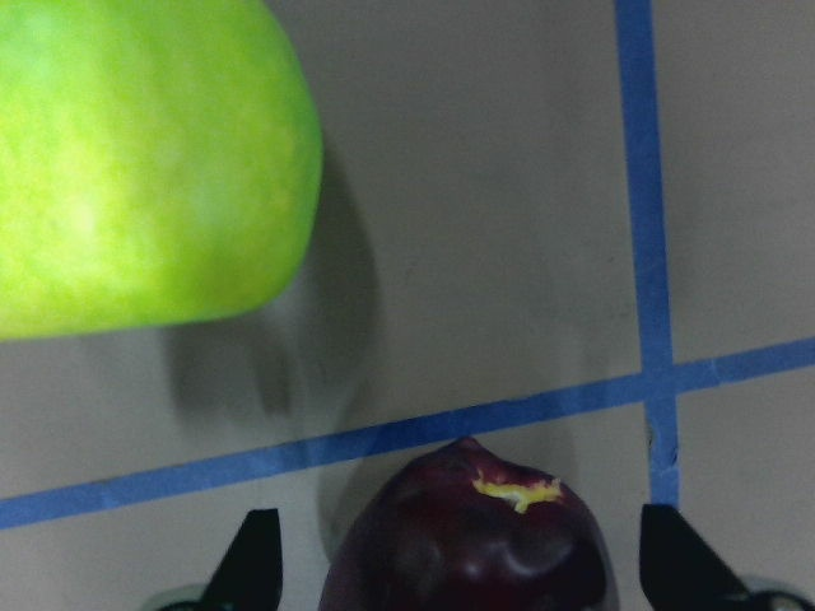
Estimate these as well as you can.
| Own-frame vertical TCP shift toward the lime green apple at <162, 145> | Up |
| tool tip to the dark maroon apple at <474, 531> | 2.0 centimetres |
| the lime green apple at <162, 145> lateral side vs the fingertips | Left |
